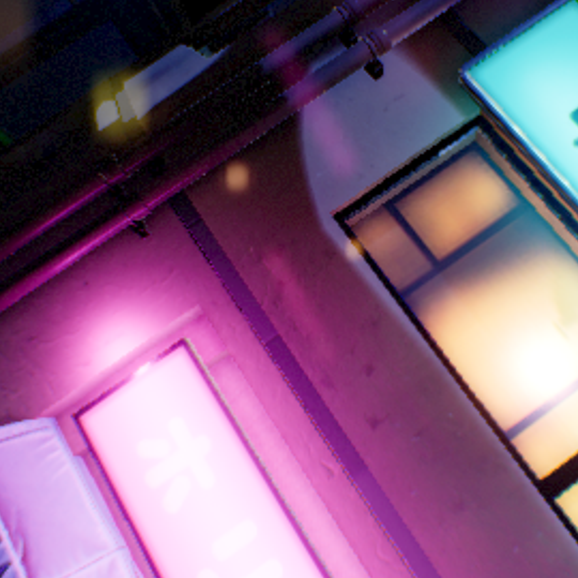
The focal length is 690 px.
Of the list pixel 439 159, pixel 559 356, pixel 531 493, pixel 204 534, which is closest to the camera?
pixel 531 493

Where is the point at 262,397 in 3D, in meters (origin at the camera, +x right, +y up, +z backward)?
(-0.21, -0.84, -5.64)

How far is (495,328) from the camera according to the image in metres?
6.08

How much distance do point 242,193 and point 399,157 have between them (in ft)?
4.65

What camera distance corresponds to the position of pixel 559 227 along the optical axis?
6.05m

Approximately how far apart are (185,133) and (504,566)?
13.9ft

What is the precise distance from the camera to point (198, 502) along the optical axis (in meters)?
5.64

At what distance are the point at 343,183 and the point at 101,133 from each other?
2663 millimetres

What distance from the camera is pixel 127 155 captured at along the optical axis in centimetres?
589

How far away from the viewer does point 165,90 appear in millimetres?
6899

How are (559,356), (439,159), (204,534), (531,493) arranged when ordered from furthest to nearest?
(439,159)
(559,356)
(204,534)
(531,493)

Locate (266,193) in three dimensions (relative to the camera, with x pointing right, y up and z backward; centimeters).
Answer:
(-20, 87, -601)

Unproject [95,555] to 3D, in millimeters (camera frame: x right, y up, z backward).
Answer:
(-1499, -2030, -5606)

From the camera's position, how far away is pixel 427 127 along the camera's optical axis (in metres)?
5.91

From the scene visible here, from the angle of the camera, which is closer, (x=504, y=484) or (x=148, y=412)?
(x=504, y=484)

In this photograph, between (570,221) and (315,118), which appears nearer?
(570,221)

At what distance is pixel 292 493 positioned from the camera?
598 cm

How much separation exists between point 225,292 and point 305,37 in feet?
7.70

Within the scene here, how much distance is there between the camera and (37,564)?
5321 millimetres

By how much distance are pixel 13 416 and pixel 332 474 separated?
2.71m

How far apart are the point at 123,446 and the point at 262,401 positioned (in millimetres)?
1224

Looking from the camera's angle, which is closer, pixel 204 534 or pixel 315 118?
pixel 204 534

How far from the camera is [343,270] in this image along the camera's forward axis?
5759 mm
